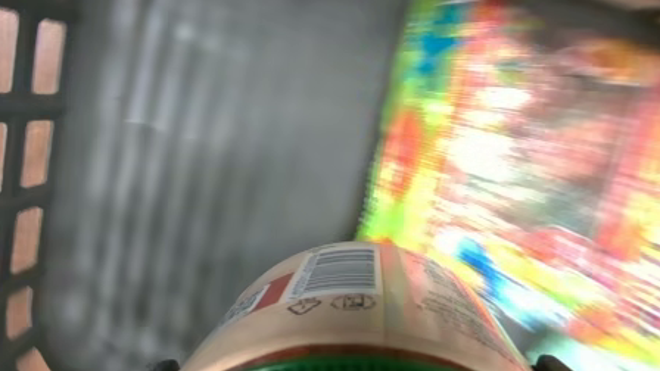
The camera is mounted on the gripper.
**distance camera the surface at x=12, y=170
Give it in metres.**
0.174

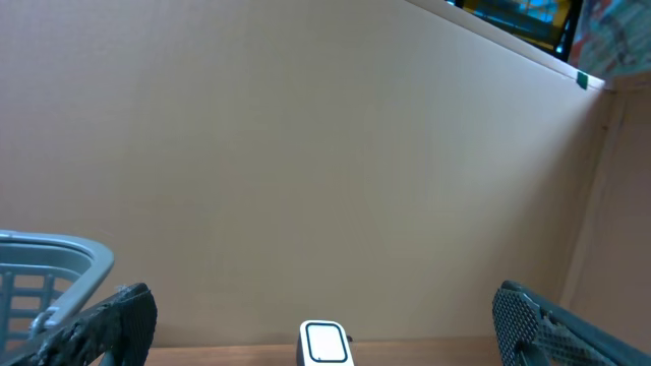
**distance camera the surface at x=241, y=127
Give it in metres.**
0.597

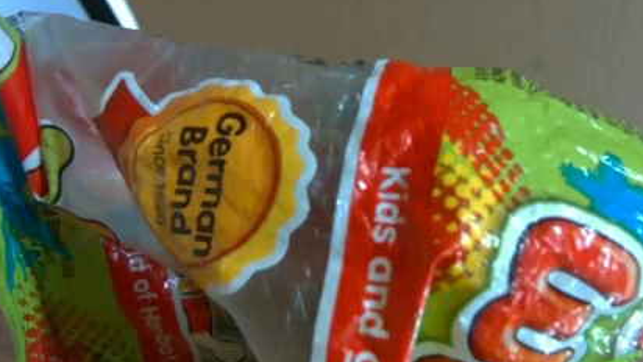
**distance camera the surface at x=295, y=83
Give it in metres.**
0.067

